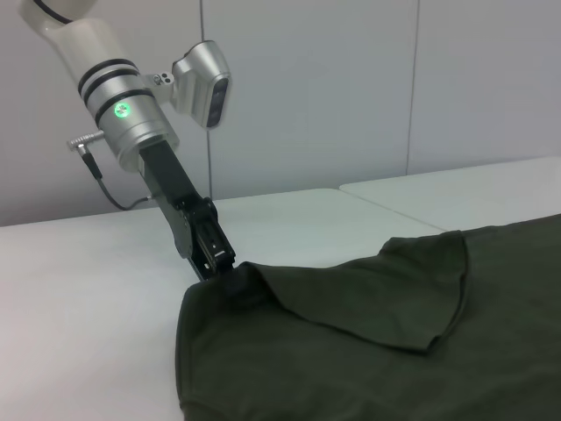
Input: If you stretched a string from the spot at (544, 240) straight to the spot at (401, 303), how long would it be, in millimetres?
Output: The segment joining the spot at (544, 240) and the spot at (401, 303) has a length of 279 millimetres.
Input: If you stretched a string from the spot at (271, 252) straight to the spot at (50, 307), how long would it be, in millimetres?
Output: The segment joining the spot at (271, 252) and the spot at (50, 307) has a length of 239 millimetres.
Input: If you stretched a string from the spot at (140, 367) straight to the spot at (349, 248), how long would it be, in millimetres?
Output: The segment joining the spot at (140, 367) and the spot at (349, 248) has a length of 310 millimetres.
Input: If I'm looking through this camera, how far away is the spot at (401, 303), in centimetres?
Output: Relative to the camera, the spot at (401, 303) sits at a depth of 47.4 centimetres.
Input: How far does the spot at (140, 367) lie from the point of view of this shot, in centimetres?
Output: From the viewpoint of this photo, the spot at (140, 367) is 38.4 centimetres away.
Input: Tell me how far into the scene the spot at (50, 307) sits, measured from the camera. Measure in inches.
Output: The estimated depth of the spot at (50, 307) from the camera is 18.8 inches.
